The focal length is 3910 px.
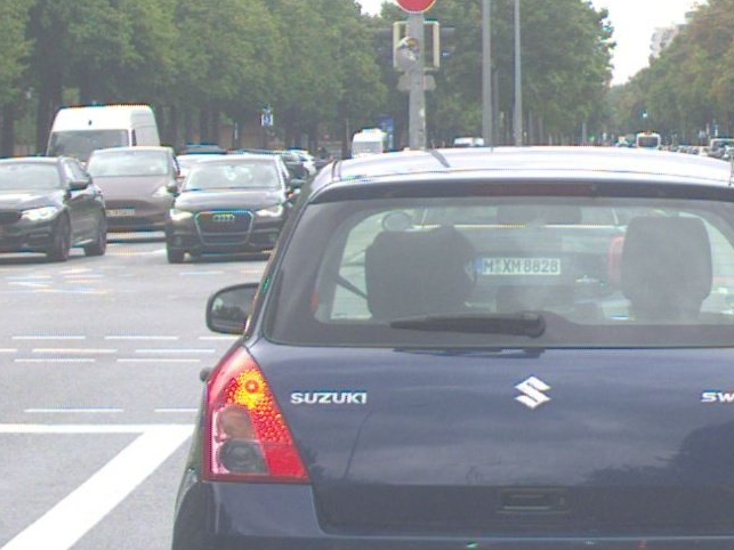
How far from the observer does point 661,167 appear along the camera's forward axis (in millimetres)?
9517

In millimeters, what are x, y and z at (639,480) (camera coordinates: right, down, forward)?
(594, 445, 8512)

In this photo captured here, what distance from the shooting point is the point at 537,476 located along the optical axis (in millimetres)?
8528

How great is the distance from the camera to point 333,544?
340 inches

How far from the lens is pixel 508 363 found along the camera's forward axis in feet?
28.0

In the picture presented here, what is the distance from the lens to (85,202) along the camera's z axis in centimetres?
5420

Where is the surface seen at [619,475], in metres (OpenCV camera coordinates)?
(0.55, 0.43, 8.52)

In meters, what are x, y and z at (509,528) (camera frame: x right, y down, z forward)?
(0.31, 0.55, 8.53)

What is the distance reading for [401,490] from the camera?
8.59 m

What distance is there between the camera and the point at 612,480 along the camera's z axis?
335 inches

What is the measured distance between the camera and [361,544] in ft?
28.3

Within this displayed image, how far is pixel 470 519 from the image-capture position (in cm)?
851
